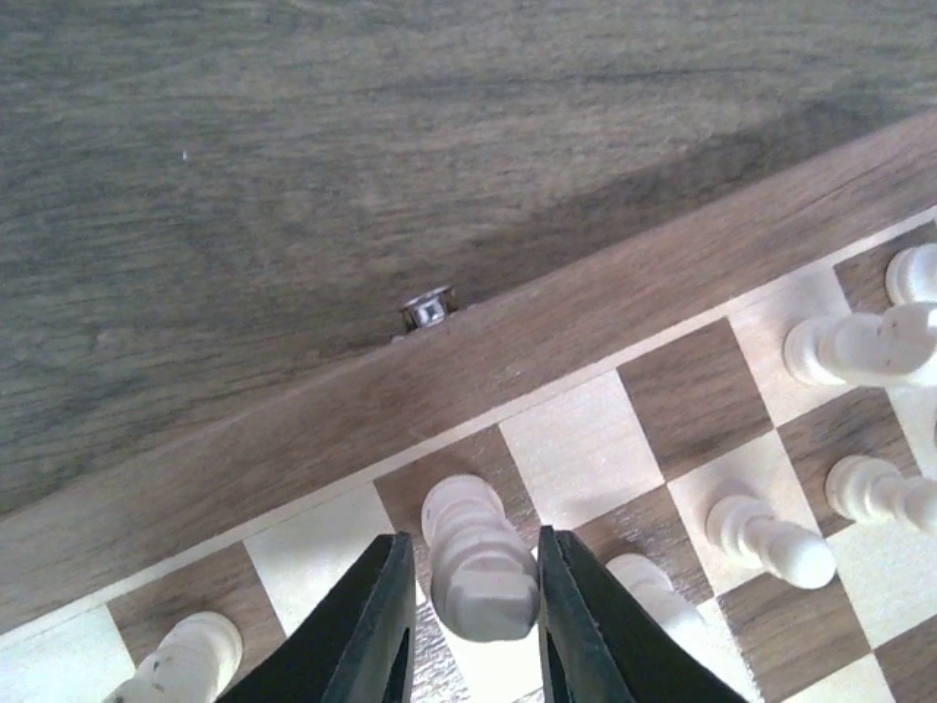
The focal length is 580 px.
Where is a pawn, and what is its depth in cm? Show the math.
Location: (743, 526)
Edge pixels: (711, 508), (829, 580)
Apparent size = sqrt((829 - 711)**2 + (580 - 508)**2) = 138 px
Actual size ~ 2.8 cm
Depth = focal length * actual size / apparent size = 580 * 2.8 / 138 = 11.8 cm
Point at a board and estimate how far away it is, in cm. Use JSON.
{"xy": [612, 445], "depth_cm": 13.4}
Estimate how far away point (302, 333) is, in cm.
15.0
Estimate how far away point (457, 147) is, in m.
0.156
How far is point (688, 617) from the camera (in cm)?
10.8
